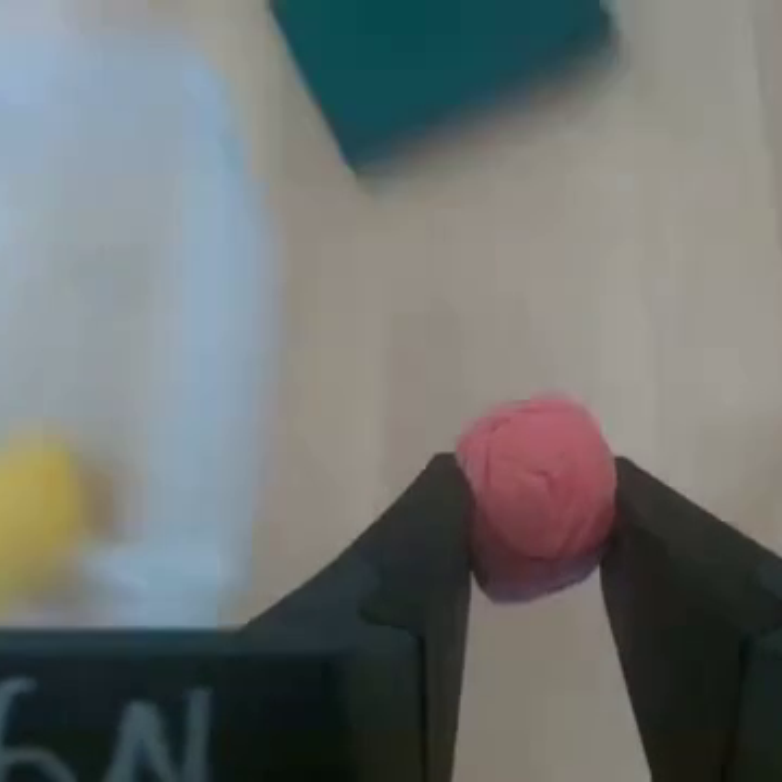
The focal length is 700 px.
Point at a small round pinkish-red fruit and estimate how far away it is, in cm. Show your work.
Position in the image: (537, 483)
Edges: (524, 401), (560, 589)
Apparent size = √((560 − 524)² + (589 − 401)²) = 191 px
Actual size ≈ 2.7 cm
Depth = focal length × actual size / apparent size = 700 × 2.7 / 191 = 9.9 cm
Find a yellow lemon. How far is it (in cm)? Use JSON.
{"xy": [11, 518], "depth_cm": 19.7}
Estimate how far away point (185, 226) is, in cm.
26.9
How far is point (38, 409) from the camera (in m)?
0.256
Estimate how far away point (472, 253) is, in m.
0.253
